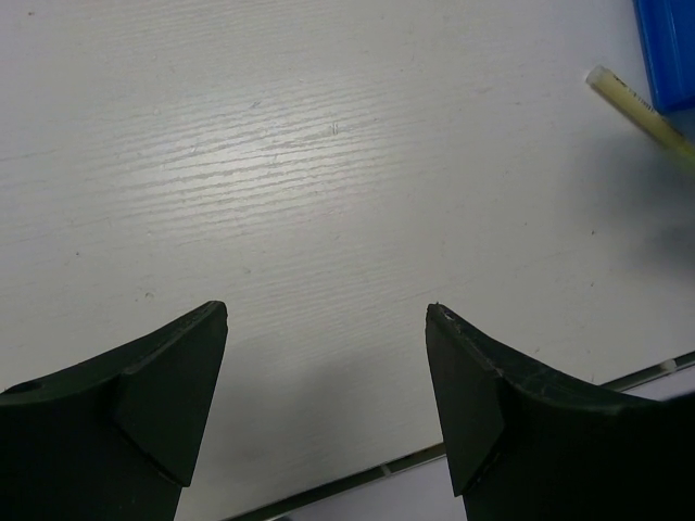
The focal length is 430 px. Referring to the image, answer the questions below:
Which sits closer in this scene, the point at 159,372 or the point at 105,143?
the point at 159,372

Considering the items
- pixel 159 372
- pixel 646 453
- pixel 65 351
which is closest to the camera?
pixel 646 453

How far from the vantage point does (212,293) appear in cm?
23.8

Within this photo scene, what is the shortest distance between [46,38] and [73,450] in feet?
0.807

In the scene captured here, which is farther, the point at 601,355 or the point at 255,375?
the point at 601,355

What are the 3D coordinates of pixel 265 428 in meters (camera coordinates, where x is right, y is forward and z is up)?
(-0.042, 0.243, -0.093)

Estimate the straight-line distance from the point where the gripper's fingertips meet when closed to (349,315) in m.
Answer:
0.105

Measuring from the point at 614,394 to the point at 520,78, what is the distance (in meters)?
0.261

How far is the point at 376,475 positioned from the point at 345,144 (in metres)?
0.199

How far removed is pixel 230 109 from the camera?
0.795ft

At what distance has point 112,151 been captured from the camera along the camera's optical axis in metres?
0.230

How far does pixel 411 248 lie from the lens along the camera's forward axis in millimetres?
261

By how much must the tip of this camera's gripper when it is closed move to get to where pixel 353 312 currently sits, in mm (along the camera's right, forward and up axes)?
(14, 104, -11)

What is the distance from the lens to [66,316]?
0.735ft

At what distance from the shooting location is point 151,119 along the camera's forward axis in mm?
234

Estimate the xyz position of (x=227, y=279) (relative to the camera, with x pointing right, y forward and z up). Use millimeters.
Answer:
(-63, 240, -8)

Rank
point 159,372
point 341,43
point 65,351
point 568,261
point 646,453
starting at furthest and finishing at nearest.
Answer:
point 568,261 > point 341,43 > point 65,351 > point 159,372 > point 646,453

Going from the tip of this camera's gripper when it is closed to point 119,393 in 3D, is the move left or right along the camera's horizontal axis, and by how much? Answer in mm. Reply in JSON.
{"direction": "left", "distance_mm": 36}

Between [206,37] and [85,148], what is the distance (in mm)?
92

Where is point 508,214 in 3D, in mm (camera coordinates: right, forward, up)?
(109, 274, 32)

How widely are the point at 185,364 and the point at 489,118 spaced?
243mm

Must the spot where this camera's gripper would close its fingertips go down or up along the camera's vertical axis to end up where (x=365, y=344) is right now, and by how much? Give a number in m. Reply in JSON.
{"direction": "down", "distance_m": 0.031}

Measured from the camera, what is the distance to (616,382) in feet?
0.948

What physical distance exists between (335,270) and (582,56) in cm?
22.5

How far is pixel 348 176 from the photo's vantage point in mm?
255

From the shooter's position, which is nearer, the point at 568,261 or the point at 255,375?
the point at 255,375

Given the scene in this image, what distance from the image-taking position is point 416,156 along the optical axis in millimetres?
263
